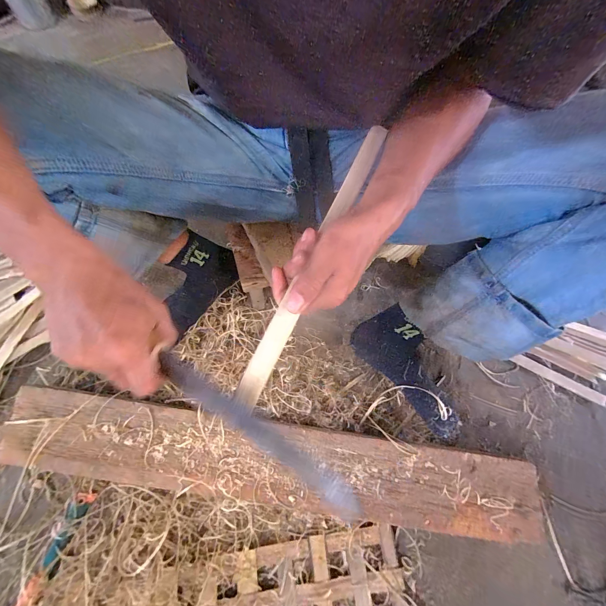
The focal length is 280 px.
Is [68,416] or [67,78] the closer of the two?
[67,78]

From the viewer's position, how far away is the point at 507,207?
1.063 feet

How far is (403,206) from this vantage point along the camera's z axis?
0.828ft

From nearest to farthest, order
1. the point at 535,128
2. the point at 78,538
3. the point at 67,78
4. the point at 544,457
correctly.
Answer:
the point at 67,78 < the point at 535,128 < the point at 78,538 < the point at 544,457

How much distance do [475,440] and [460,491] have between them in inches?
4.13

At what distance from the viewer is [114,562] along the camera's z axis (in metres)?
0.381

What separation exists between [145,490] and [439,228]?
587mm

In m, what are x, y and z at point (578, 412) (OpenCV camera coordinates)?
(0.508, 0.201, 0.512)

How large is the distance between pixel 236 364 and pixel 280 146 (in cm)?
35.8

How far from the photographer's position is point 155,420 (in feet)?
1.440

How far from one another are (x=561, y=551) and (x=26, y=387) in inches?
34.79

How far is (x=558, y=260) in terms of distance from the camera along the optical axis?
306 millimetres

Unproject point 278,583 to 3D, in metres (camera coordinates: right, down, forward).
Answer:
(-0.035, 0.405, 0.402)

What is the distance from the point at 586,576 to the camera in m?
0.422

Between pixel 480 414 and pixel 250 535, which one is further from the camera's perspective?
pixel 480 414

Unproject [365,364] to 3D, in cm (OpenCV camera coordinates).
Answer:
(12.1, 12.0, 53.7)

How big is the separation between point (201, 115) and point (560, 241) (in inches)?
16.78

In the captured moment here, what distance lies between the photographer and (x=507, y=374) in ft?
1.770

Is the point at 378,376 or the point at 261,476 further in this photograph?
the point at 378,376

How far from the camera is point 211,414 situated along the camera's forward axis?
436 mm

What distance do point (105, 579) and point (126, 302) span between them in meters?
0.410

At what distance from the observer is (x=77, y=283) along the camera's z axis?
0.214 metres

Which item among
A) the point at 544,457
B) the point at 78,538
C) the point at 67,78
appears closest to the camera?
the point at 67,78
